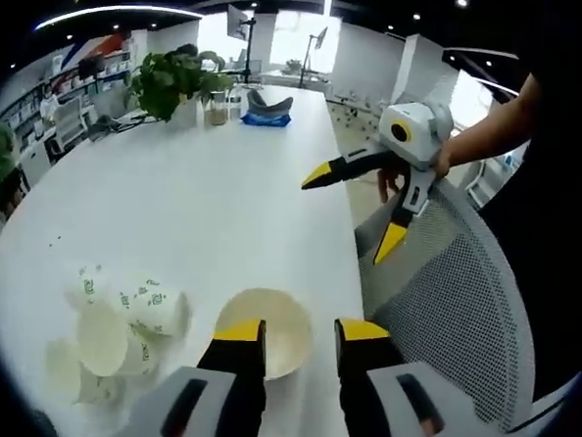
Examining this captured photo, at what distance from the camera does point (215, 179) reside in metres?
0.42

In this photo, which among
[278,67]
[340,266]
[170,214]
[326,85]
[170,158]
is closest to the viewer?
[340,266]

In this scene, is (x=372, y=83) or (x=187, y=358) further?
(x=372, y=83)

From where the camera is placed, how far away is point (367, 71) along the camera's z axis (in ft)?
11.56

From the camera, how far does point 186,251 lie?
28.0cm

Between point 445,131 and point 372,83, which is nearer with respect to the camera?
point 445,131

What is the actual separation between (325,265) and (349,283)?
4.5 centimetres

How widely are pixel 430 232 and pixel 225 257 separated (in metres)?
0.29

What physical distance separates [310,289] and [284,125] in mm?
614

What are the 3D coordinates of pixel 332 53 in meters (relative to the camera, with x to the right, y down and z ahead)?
(0.884, -3.680, 3.470)

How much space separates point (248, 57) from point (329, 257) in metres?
2.18

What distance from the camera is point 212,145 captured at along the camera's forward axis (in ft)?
1.77

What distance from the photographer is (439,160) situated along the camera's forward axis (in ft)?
0.72

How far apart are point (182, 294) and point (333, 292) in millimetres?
192

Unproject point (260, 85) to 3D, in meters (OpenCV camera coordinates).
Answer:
(-0.266, -1.111, 1.471)

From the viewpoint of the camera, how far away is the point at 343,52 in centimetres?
339.1

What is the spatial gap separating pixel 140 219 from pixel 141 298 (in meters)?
0.21

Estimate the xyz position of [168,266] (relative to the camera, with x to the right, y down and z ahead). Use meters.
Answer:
(-0.178, 0.067, 0.256)

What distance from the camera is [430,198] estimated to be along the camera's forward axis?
0.25 m

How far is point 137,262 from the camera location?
24.7 cm

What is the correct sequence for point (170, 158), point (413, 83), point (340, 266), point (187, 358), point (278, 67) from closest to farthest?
point (187, 358) < point (340, 266) < point (170, 158) < point (413, 83) < point (278, 67)

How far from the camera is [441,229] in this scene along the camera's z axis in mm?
228

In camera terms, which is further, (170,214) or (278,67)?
(278,67)
